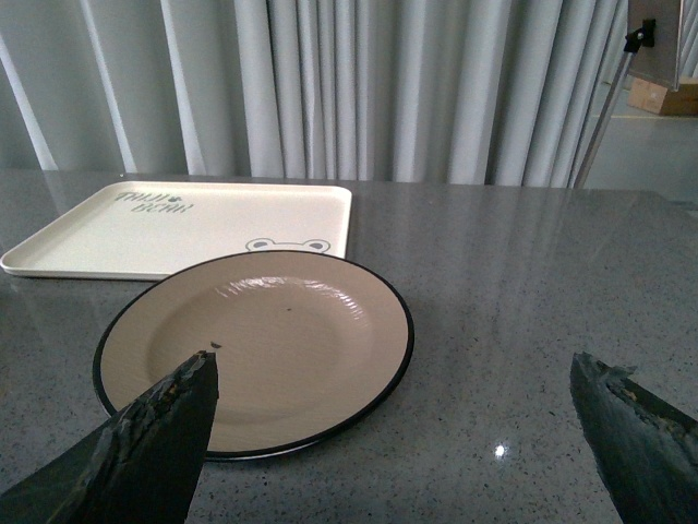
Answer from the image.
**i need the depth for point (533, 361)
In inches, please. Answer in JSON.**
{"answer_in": 13.9}

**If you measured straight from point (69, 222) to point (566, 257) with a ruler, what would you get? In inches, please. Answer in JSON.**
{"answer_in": 24.4}

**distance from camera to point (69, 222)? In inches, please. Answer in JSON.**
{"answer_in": 21.8}

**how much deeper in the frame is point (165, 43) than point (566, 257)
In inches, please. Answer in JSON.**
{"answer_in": 5.4}

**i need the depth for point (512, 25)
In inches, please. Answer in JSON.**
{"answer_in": 24.2}

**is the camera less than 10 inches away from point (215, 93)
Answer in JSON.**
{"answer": false}

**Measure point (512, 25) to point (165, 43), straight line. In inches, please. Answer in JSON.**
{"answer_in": 20.1}

